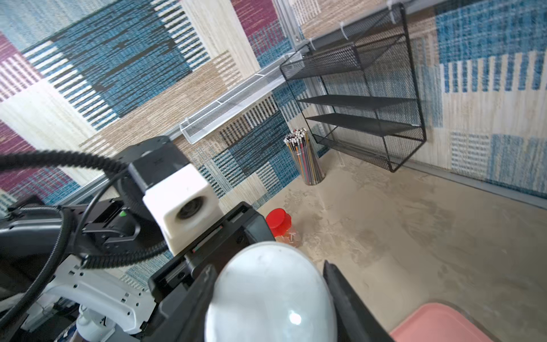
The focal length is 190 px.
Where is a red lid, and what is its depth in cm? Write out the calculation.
Position in the image: (278, 219)
Edges: (273, 210), (285, 232)
Size in pixels = sqrt((285 - 273)^2 + (232 - 210)^2) = 25 px
Actual size: about 6.6 cm
Depth = focal length * actual size / size in pixels = 190 * 6.6 / 25 = 50.2 cm
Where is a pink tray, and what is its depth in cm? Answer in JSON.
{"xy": [436, 323], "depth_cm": 30.6}
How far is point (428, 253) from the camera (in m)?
0.383
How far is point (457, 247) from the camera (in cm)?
36.8
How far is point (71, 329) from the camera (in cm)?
64.7
